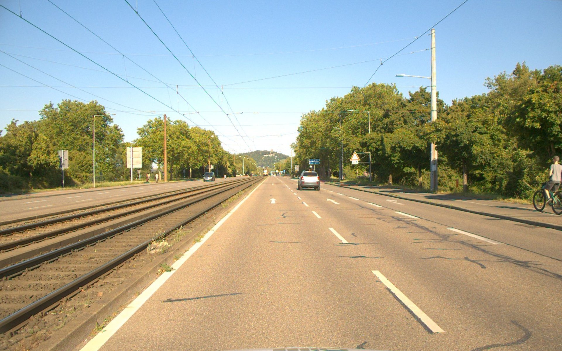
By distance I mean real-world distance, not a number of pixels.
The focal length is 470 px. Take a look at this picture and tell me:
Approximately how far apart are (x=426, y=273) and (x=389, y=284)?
1060 mm

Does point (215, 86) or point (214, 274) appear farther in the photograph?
point (215, 86)

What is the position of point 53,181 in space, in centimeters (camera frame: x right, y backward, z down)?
(-2449, -4993, 89)

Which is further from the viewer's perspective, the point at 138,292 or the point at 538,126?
the point at 538,126

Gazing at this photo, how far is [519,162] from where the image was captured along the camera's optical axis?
95.7 ft

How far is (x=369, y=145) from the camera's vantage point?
48.6 m

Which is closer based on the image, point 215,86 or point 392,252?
point 392,252

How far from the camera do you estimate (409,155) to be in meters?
38.4

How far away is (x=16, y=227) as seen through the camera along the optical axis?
13416 millimetres

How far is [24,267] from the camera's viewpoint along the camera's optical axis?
26.4 feet

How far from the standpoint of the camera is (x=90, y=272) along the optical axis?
7955 mm

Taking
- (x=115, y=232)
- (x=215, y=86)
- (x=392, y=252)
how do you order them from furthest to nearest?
(x=215, y=86) > (x=115, y=232) > (x=392, y=252)

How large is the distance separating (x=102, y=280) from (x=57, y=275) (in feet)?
3.79

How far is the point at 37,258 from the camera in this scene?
936cm

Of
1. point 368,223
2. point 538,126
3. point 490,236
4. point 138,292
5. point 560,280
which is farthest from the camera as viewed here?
point 538,126

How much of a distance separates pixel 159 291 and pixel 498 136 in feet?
88.8

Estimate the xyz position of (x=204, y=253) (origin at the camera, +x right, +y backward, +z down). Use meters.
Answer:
(-1.54, -8.92, 1.46)

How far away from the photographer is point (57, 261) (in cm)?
914

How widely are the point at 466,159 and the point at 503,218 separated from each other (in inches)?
530

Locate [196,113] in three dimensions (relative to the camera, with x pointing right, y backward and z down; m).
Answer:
(-6.43, -34.22, -4.09)

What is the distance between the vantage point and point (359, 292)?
243 inches

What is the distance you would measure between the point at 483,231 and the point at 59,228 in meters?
12.5

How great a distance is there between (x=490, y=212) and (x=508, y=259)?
33.6 ft
